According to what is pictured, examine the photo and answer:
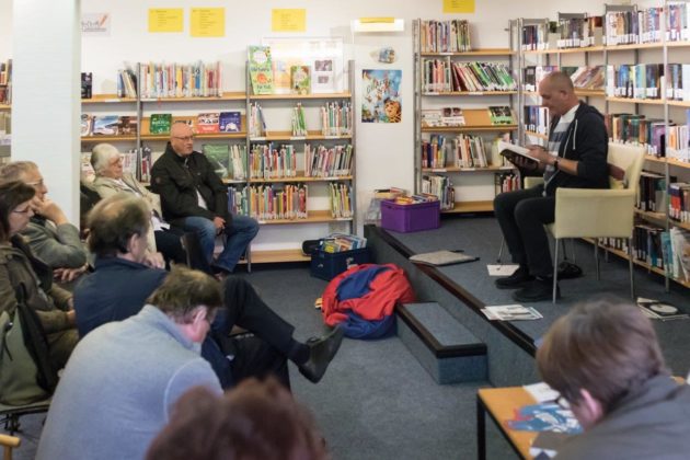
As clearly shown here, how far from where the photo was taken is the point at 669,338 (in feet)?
13.7

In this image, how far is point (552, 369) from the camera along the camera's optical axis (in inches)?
64.5

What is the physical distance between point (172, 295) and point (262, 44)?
207 inches

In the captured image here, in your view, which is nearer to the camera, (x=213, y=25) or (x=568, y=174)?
(x=568, y=174)

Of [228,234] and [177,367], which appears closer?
[177,367]

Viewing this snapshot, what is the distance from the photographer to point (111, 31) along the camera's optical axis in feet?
22.9

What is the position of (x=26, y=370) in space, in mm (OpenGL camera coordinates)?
(-1202, -532, -2969)

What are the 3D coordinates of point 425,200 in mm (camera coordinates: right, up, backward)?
(719, 259, -7023)

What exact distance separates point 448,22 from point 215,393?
21.9ft

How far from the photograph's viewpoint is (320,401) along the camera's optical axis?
4.24 meters

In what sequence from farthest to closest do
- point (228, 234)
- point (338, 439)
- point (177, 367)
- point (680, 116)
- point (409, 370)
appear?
1. point (228, 234)
2. point (680, 116)
3. point (409, 370)
4. point (338, 439)
5. point (177, 367)

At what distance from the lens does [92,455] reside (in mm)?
1880

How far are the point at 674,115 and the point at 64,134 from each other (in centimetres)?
421

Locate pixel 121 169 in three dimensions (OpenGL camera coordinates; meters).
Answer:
(-1.56, 0.42, -5.48)

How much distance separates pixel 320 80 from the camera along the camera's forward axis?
7207mm

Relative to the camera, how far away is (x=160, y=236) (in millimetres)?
5883

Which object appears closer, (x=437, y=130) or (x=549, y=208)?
(x=549, y=208)

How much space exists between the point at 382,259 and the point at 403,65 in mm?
1876

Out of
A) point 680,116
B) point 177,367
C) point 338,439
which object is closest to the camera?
point 177,367

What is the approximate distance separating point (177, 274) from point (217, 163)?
4.83 m

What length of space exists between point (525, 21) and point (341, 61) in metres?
1.76

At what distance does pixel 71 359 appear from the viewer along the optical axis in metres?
2.05

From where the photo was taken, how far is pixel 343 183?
292 inches
